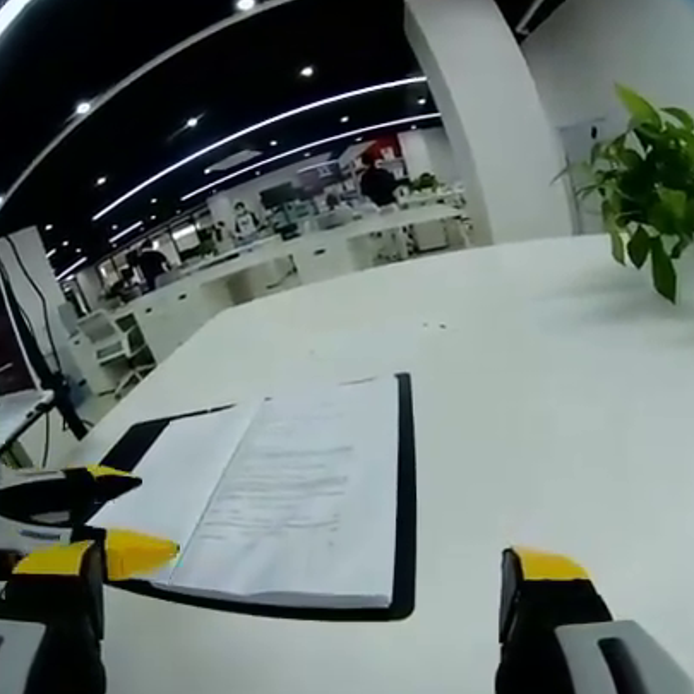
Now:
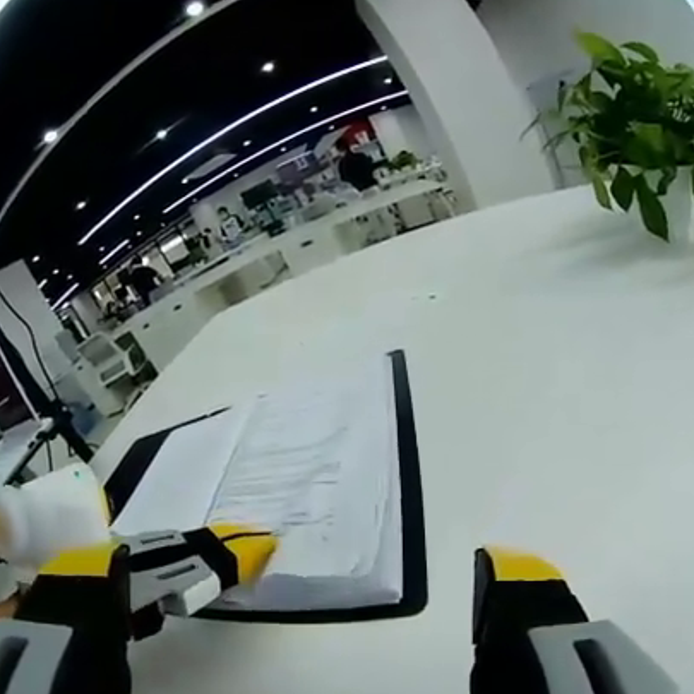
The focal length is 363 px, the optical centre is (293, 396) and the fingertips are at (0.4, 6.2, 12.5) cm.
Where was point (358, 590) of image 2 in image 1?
[353, 593]
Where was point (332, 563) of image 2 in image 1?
[330, 567]
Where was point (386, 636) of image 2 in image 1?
[376, 638]
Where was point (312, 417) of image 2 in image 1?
[318, 425]
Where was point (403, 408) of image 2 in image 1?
[405, 429]
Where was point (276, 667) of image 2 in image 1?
[269, 659]
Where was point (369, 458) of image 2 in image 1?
[373, 472]
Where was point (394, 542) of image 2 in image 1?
[388, 551]
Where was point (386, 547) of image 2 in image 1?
[381, 556]
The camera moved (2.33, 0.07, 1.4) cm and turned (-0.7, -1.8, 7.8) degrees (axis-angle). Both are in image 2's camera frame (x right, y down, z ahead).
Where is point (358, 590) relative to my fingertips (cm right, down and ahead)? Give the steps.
Same point in image 1: (353, 593)
Lens distortion: too large to triangulate
Depth by eye ~ 19.8 cm
Right of the camera ~ 4.0 cm
Down from the camera ~ 11.9 cm
Offset = (right, down, depth) - fingertips = (4.0, 11.9, 19.8) - (0.4, 6.2, 12.5) = (3.6, 5.7, 7.3) cm
Between the fingers? no
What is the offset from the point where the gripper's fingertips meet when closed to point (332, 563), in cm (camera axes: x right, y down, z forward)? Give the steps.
Same point in image 1: (330, 567)
Lens distortion: significant, but it mostly cancels in the depth
Without the rotation = (330, 567) rotated by (0.7, 1.8, -7.8) degrees = (364, 555)
Parallax in x = 364 - 332 = 32 px
Pixels from centre = 364 - 293 = 71 px
Depth = (focal length * move right - pixels from centre * move ahead) / parallax = (363 * 2.33 - 71 * 1.4) / 32 = (845.79 - 99.4) / 32 = 746.39 / 32 = 23.3 cm
Right of the camera ~ 2.7 cm
Down from the camera ~ 11.6 cm
Offset = (right, down, depth) - fingertips = (2.7, 11.6, 23.3) - (0.4, 6.2, 12.5) = (2.3, 5.4, 10.8) cm
Between the fingers? no
